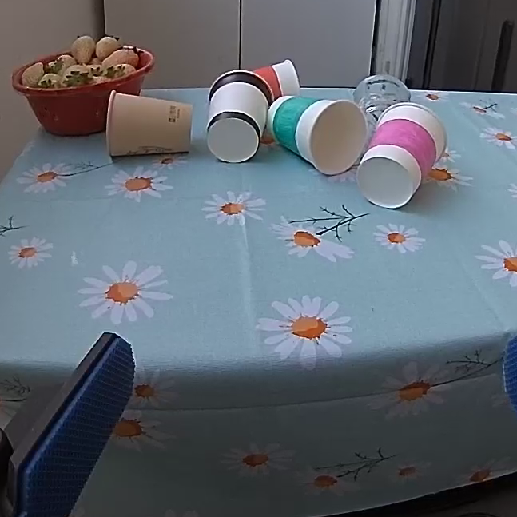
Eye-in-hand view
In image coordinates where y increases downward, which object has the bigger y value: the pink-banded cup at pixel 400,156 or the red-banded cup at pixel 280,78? the pink-banded cup
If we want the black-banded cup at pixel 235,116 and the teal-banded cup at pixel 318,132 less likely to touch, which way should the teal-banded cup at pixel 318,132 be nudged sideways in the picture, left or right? right
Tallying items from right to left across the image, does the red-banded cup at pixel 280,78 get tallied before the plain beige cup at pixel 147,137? yes
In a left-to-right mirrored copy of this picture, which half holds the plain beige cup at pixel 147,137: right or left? right
